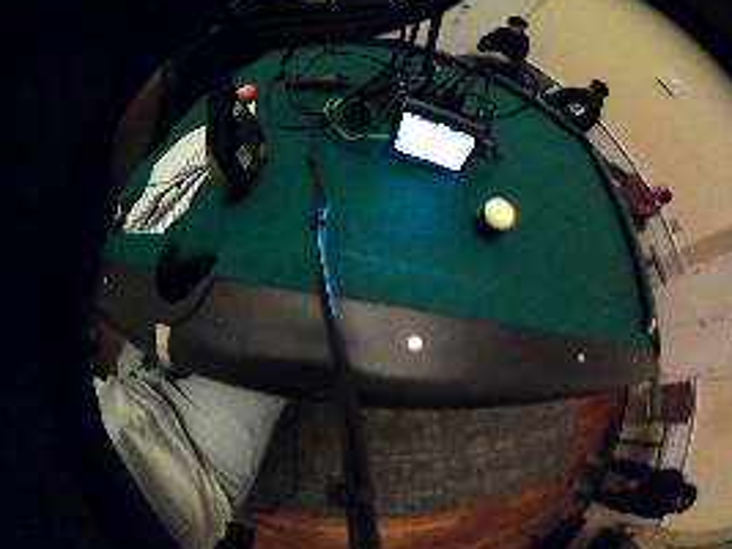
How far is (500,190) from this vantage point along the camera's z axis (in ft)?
1.046

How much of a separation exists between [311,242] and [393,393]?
20.3 cm

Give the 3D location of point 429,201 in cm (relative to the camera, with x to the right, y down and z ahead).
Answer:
(9.2, -11.3, 30.0)

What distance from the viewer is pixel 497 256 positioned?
10.79 inches

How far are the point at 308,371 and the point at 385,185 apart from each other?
271 millimetres

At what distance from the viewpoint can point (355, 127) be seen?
1.142 feet

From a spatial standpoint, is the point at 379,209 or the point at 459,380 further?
the point at 379,209

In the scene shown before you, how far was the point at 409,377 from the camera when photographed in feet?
0.647

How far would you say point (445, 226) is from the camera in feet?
0.940

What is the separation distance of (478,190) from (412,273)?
20.4cm

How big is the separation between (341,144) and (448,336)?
13.83 inches

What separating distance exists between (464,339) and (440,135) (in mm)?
292

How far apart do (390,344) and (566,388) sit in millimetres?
273

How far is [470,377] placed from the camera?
0.638 feet

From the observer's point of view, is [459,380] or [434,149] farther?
[434,149]

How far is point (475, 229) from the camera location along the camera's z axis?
288 mm

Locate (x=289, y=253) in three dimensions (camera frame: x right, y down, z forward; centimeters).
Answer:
(-9.7, -2.7, 25.8)

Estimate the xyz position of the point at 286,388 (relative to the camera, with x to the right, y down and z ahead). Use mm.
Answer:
(-86, 113, 189)

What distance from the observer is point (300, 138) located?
0.339 meters

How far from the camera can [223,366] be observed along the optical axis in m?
0.193

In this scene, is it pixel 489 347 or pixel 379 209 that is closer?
pixel 489 347
